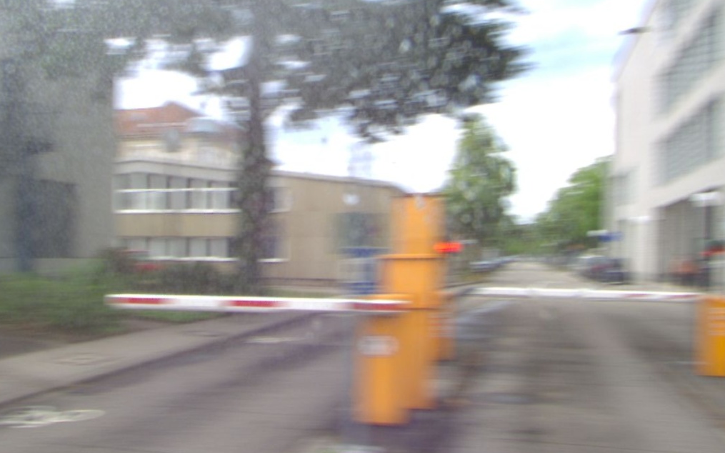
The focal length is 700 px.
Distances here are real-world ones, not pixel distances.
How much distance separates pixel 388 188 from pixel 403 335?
97.3ft

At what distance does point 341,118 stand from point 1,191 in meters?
10.9

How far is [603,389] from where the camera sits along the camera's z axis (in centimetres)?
823

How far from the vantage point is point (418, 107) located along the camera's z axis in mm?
21152

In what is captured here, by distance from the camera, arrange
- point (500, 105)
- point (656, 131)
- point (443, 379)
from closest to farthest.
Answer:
point (443, 379) < point (500, 105) < point (656, 131)

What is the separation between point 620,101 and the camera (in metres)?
67.0

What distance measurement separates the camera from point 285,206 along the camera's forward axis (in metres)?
36.2

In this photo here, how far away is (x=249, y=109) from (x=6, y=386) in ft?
37.5

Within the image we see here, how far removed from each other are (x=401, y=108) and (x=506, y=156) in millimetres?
28277

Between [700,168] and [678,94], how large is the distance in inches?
312

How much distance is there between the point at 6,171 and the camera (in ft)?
55.4

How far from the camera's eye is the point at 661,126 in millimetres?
47131

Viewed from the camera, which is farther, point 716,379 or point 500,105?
point 500,105

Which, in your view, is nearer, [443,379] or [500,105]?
[443,379]

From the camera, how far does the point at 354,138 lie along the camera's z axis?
2364 centimetres

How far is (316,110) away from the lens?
22.9 meters

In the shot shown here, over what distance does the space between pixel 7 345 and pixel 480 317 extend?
1124 cm

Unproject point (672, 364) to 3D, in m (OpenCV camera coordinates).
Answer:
(4.01, 1.75, 9.53)

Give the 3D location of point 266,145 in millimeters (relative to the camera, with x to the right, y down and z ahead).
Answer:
(-2452, -1963, 17664)

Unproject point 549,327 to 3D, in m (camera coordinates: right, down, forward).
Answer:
(3.92, 2.06, 15.19)

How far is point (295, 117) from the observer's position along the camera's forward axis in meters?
23.9

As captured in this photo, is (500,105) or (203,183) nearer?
(500,105)

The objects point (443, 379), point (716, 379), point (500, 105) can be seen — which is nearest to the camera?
point (443, 379)
